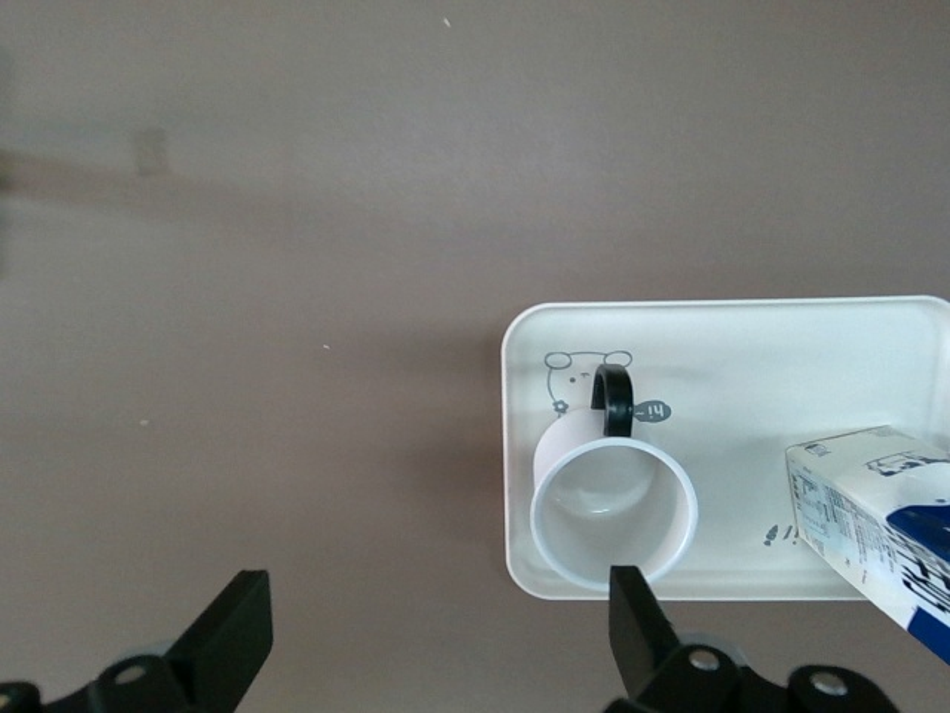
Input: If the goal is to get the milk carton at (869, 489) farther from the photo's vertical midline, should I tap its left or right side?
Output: left
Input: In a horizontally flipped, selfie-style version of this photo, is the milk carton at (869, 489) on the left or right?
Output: left
